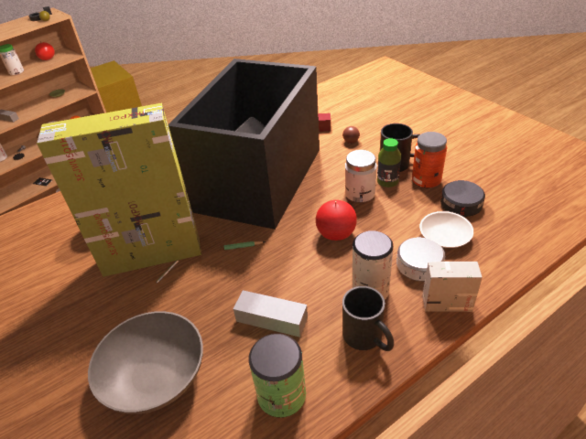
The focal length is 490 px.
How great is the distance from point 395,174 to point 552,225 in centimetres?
32.7

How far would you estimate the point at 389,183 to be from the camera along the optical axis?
3.563 ft

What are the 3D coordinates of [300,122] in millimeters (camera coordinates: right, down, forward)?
(17, -208, 1044)

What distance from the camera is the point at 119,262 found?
93.7 centimetres

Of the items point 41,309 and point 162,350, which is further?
point 41,309

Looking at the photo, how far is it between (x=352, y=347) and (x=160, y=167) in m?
0.44

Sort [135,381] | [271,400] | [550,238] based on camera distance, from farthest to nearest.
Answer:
1. [550,238]
2. [135,381]
3. [271,400]

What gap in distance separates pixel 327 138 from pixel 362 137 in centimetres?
8.8

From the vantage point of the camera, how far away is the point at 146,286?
925mm

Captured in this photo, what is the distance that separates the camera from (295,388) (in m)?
0.68

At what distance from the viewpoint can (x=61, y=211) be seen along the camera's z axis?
1111mm

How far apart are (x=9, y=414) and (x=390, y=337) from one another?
593mm

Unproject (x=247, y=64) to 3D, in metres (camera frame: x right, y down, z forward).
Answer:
(-0.103, -0.353, 1.116)

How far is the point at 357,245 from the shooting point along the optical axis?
2.611 feet

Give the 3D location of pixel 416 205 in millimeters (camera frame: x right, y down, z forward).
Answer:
(262, -30, 1042)

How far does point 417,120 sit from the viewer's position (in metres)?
1.29

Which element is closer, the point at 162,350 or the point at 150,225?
the point at 162,350

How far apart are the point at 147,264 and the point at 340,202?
0.40 meters

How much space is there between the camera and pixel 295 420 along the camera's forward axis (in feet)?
2.34

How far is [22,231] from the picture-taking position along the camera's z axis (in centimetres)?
106.9

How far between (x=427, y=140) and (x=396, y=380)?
512 mm

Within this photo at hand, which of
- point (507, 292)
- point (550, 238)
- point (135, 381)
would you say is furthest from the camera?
point (550, 238)
